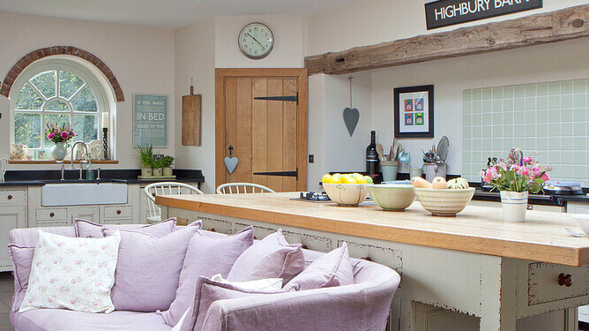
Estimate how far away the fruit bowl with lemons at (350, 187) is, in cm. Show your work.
Endpoints: (322, 183), (373, 183)
True size ≈ 26.1 cm
Size in the image = 373 - 322 = 51 px
Focal length ≈ 660 px
Distance from the camera = focal length * true size / size in the image = 660 * 26.1 / 51 = 337.8 cm
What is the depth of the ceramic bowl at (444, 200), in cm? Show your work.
Endpoints: (415, 195), (473, 195)
True size ≈ 24.8 cm
Size in the image = 473 - 415 = 58 px
Distance from the camera = focal length * true size / size in the image = 660 * 24.8 / 58 = 282.2 cm
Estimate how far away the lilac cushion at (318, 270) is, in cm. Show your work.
Endpoints: (283, 286), (353, 276)
True size ≈ 23.7 cm
Size in the image = sqrt((353 - 283)^2 + (286 - 276)^2) = 71 px
Distance from the camera = focal length * true size / size in the image = 660 * 23.7 / 71 = 220.3 cm
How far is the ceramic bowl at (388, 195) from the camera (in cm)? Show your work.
Endpoints: (369, 195), (415, 195)
True size ≈ 21.2 cm
Size in the image = 415 - 369 = 46 px
Distance from the camera = focal length * true size / size in the image = 660 * 21.2 / 46 = 304.2 cm
